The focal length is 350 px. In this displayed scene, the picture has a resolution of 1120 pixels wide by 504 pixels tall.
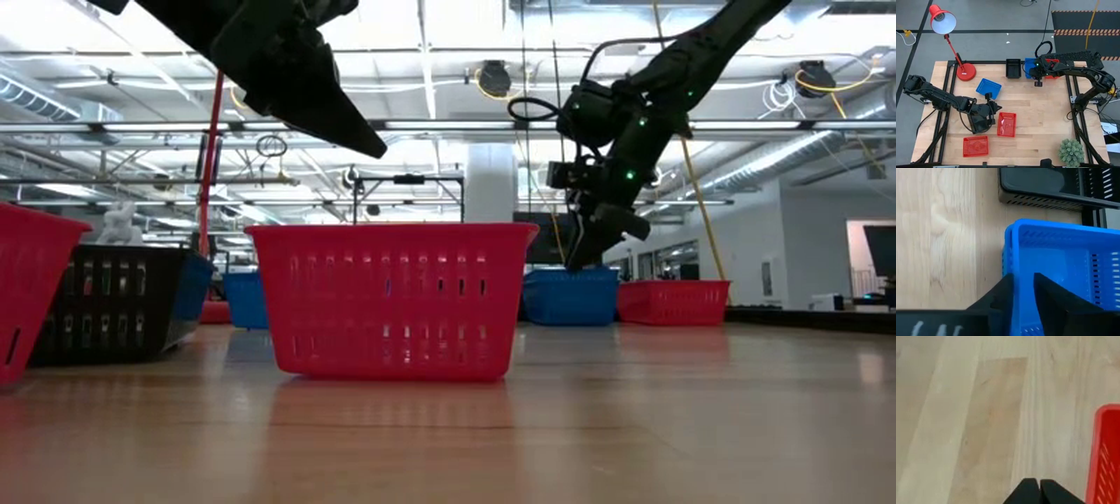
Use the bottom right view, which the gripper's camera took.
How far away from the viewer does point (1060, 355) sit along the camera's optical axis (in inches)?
12.77

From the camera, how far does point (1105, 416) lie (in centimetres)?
21.4

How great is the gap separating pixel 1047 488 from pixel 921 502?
0.659ft

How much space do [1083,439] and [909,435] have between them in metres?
0.153

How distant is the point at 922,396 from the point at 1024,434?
0.114 meters

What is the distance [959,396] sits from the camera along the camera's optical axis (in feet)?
1.071

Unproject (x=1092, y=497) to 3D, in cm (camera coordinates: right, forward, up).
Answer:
(4.5, 18.6, -4.1)

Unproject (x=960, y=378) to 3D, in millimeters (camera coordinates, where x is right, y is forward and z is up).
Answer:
(-45, 338, 39)

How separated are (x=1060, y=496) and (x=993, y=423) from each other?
8.35 inches

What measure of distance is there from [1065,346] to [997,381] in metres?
0.071

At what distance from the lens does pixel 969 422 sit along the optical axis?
12.06 inches

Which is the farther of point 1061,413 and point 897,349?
point 897,349

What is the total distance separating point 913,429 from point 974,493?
91 millimetres

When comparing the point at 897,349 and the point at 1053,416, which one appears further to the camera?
the point at 897,349

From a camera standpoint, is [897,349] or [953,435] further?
[897,349]

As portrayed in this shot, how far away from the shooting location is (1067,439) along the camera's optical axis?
0.273m

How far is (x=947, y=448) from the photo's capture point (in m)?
0.297

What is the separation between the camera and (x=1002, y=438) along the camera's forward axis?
288 mm

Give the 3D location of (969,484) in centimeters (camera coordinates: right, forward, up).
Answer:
(-3.0, 27.2, -5.0)

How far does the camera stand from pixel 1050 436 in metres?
0.279

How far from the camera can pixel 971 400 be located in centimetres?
31.9
